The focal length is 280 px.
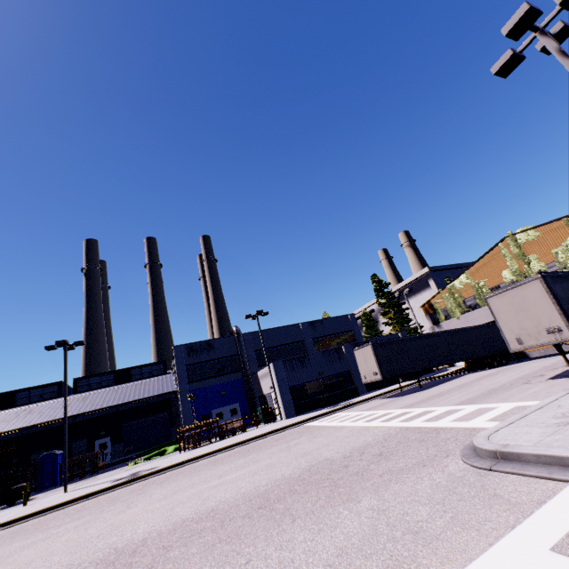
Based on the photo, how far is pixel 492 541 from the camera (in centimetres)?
382

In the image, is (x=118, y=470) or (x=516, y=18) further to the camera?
(x=118, y=470)

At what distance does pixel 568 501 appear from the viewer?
4184mm

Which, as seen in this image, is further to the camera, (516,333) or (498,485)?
(516,333)

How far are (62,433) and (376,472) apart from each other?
37.5 metres

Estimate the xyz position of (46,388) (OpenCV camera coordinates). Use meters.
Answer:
(-29.02, 12.75, 34.72)

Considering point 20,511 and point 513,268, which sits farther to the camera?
point 513,268

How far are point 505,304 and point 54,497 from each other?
1096 inches

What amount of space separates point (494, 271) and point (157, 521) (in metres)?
32.0

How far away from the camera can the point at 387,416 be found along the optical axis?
1463 cm

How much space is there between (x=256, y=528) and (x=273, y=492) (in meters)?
2.13

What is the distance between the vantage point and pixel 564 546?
11.2 feet

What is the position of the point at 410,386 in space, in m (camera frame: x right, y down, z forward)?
(11.03, 8.92, 24.94)

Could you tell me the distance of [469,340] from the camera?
25.8m

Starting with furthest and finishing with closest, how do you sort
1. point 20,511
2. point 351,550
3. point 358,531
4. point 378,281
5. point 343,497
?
point 378,281, point 20,511, point 343,497, point 358,531, point 351,550

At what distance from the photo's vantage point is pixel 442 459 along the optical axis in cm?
709

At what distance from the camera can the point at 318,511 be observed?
6.16 metres

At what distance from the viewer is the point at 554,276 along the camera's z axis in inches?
482

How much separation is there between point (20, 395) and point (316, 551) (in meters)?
43.9

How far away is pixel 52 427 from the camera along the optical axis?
102 ft

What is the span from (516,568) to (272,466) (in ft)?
30.6

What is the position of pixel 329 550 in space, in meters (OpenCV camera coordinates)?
(0.73, 4.36, 4.66)

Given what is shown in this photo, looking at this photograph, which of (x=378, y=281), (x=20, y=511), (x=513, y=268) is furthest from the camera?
(x=378, y=281)
